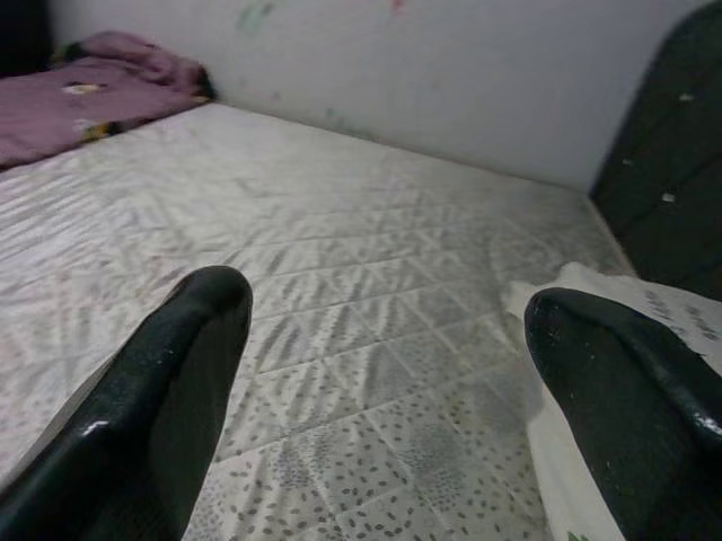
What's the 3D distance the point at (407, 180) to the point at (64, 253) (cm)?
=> That's roughly 82.1 centimeters.
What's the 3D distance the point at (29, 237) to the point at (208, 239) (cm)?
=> That's roughly 27.3 centimeters.
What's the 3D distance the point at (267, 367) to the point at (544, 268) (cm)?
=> That's roughly 64.0 centimeters.
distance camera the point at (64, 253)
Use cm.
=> About 71.7 centimeters from the camera.
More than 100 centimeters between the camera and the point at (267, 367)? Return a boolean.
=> false
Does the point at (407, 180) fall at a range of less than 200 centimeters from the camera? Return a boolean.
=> true
